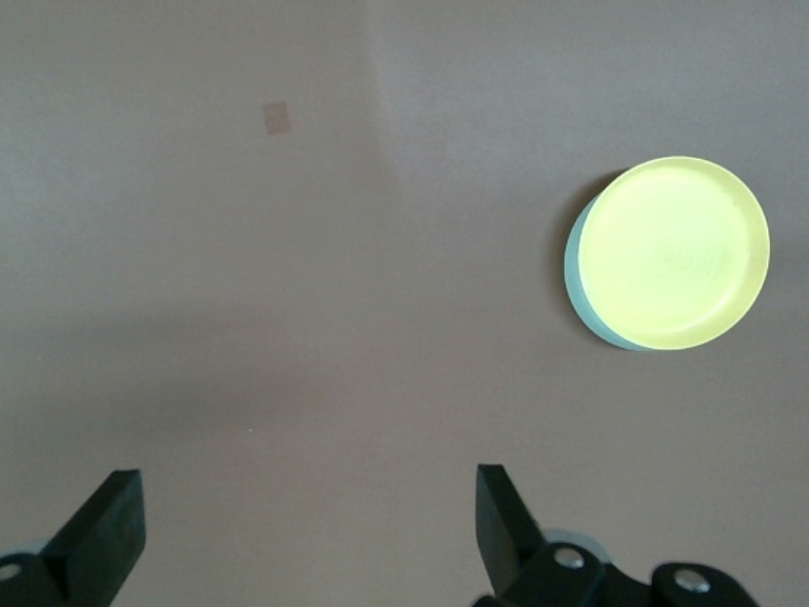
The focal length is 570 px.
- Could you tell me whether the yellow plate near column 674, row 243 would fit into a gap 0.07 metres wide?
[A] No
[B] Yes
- [A] No
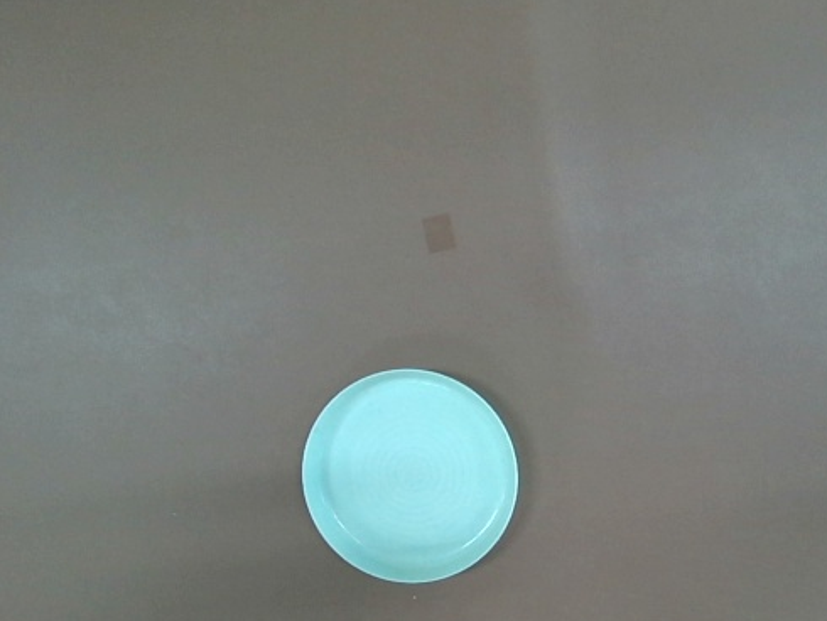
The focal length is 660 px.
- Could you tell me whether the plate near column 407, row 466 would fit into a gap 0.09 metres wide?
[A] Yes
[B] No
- [B] No
